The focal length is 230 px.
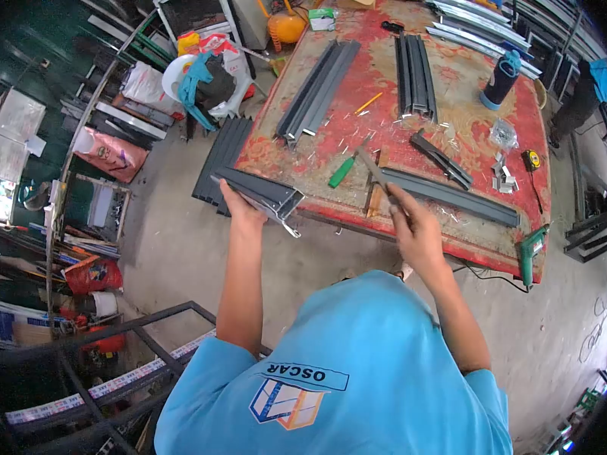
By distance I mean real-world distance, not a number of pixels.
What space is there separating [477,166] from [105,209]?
132.32 inches

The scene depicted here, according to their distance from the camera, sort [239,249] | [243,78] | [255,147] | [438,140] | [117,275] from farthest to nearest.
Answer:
[117,275] > [243,78] > [255,147] > [438,140] > [239,249]

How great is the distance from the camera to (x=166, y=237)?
5.701 ft

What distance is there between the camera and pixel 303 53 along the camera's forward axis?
81.5 cm

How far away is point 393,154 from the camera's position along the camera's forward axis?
694 mm

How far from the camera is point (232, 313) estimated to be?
37.2 centimetres

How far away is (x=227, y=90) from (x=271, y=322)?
152.1cm

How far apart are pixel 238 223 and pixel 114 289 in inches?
97.16

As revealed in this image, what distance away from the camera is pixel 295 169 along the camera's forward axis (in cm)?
75.8

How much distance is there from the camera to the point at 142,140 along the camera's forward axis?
1928 mm

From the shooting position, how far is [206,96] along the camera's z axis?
1238mm

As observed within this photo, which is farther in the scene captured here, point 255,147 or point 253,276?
point 255,147

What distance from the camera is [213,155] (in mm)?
1141

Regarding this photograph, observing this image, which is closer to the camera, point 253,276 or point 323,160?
point 253,276

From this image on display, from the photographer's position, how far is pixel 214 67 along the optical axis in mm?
1235

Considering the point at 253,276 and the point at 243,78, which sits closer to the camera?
the point at 253,276

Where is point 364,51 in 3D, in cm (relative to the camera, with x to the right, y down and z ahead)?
(27.7, -76.0, 77.2)

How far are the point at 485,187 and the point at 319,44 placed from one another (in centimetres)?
92.3

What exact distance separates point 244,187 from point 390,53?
900 mm

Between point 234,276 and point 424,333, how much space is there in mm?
327

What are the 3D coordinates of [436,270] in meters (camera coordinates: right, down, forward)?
(0.194, 0.064, 0.295)

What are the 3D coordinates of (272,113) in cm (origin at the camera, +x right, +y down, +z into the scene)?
(-11.4, -43.8, 81.4)

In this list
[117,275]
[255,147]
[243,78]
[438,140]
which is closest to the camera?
[438,140]
